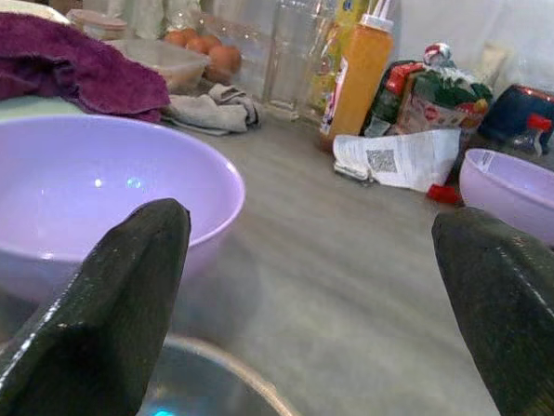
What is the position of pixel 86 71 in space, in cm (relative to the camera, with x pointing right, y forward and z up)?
(-18.6, 36.2, 13.4)

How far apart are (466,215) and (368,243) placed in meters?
0.226

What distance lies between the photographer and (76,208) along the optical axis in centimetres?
22.2

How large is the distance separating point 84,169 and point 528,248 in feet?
0.762

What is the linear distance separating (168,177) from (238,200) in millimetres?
75

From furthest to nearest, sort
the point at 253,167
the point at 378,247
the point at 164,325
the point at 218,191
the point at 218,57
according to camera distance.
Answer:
1. the point at 218,57
2. the point at 253,167
3. the point at 378,247
4. the point at 218,191
5. the point at 164,325

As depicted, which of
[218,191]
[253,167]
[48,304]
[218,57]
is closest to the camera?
[48,304]

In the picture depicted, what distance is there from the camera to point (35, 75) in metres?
0.331

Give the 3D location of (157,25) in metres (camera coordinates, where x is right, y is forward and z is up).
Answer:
(-0.268, 0.830, 0.410)

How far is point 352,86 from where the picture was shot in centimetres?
43.4

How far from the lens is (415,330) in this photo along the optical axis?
0.235m

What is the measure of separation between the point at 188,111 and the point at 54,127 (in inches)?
8.45

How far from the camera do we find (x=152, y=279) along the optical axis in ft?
0.238

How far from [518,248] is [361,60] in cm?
39.6

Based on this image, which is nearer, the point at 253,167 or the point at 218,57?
the point at 253,167

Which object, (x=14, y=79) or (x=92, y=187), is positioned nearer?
(x=92, y=187)

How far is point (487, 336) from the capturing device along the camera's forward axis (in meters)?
0.075

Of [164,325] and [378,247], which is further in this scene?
[378,247]

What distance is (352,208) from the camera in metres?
0.359

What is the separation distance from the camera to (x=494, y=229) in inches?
3.07

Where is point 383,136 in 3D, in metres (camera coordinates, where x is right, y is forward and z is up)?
(0.138, 0.487, 0.094)

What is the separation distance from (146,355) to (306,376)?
13.6cm

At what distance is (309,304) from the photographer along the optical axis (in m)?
0.233
